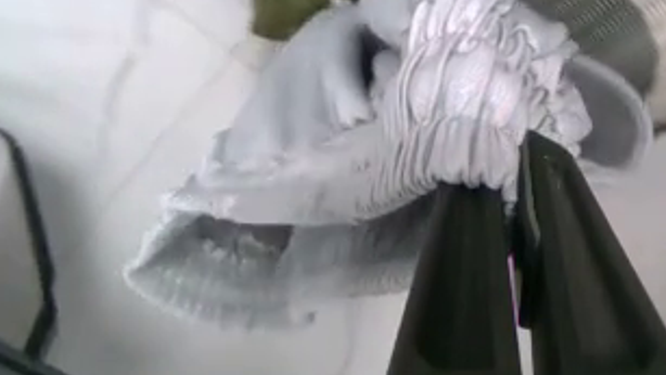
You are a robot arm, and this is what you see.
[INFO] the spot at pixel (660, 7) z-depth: 34 in
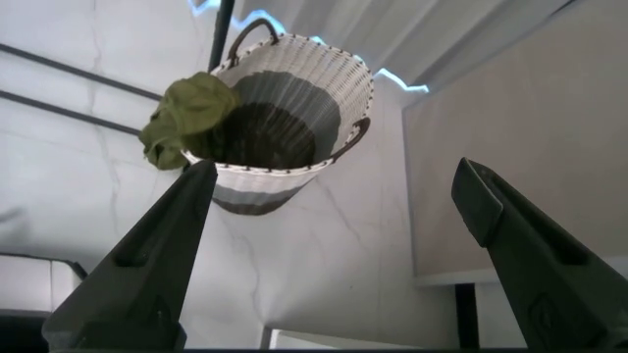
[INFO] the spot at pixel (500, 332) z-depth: 42 in
